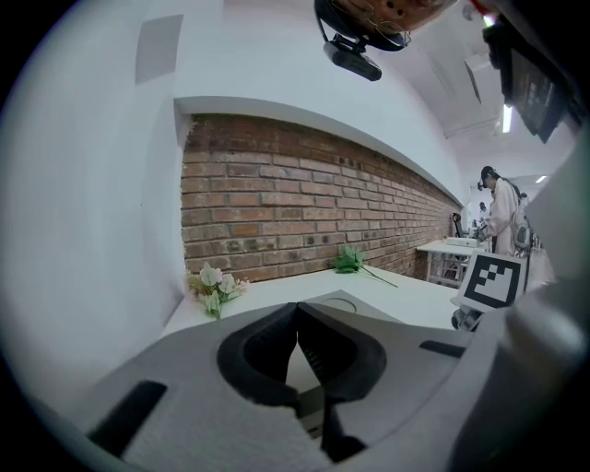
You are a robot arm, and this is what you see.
- the spot at (314, 315) depth (centimetres): 8.2
- the spot at (193, 263) camera distance (centimetres): 43.6
- the spot at (396, 310) camera distance (centimetres): 28.8
- spatial distance the spot at (312, 156) to the spot at (314, 315) (centimetres): 68.3
- the spot at (288, 151) observed depth (centimetres): 56.2
- 3D dist the spot at (359, 194) to the spot at (288, 151) (centimetres): 45.0
